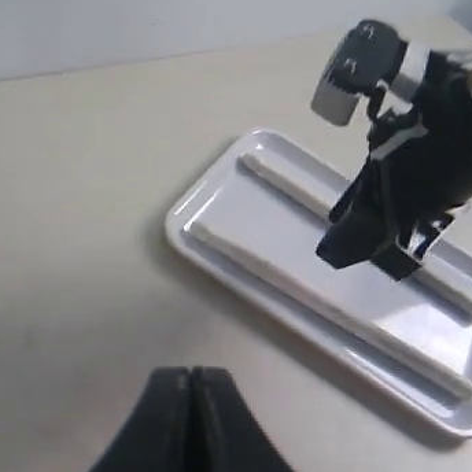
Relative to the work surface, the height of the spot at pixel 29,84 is 0 mm.
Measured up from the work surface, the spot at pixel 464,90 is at 203 mm.
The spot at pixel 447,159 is 171 mm above the work surface.
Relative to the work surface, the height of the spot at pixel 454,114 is 192 mm.
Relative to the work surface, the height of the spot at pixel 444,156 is 171 mm.
